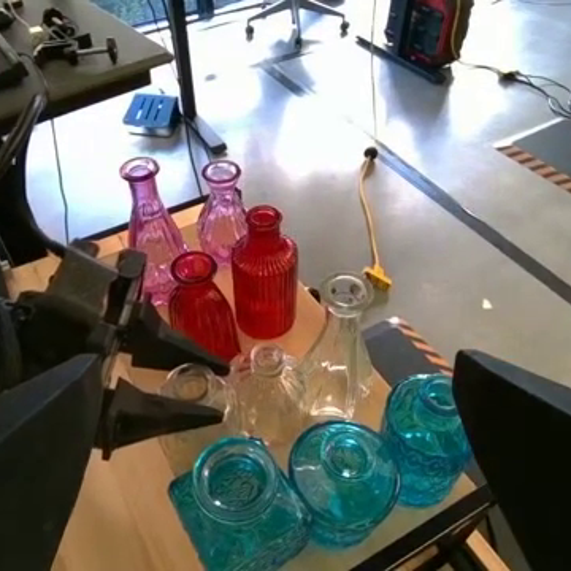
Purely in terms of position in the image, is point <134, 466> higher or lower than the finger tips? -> Point <134, 466> is lower in the image.
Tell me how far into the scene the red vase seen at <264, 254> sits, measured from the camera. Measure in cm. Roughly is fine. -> The distance between the lens and the red vase seen at <264, 254> is 43 cm.
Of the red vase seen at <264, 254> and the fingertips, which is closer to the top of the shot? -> The red vase seen at <264, 254> is nearer the top of the shot than the fingertips.
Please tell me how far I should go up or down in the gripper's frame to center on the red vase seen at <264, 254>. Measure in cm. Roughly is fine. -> The up/down move of the end effector in its own frame that lines it up with the red vase seen at <264, 254> is 7 cm down.
